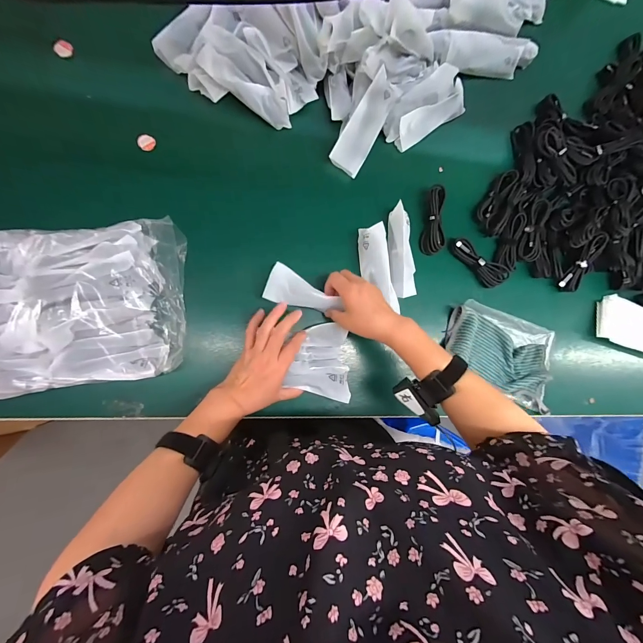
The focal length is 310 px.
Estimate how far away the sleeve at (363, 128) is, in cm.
51.4
